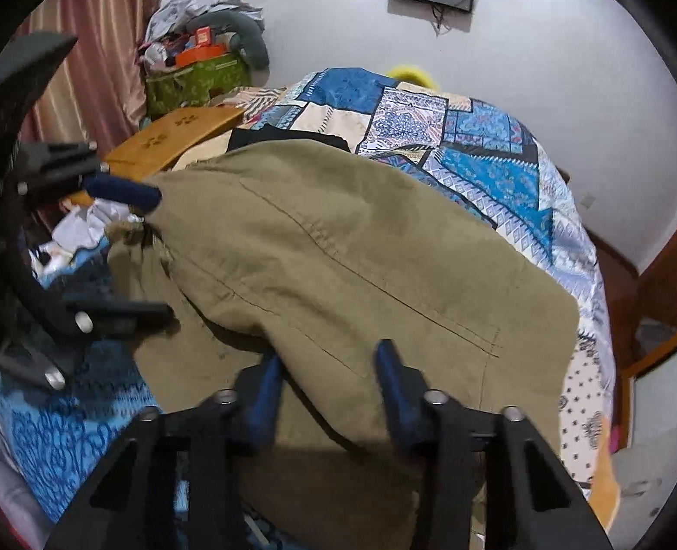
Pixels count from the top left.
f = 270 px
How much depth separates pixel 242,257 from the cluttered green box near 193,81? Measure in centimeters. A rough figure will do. around 88 cm
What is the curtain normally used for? It is used to cover a window for privacy or to block light.
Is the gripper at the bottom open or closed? Open, jaws apart
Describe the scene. A large piece of khaki fabric is spread out in front of black gripper jaws, over a bed with a blue and white patchwork cover. Behind it on the left are a wooden board with cutouts, a green box piled with items, and a striped curtain. The wall at the back is pale.
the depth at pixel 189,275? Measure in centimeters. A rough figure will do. around 12 cm
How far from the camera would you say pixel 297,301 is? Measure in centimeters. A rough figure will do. around 12 cm
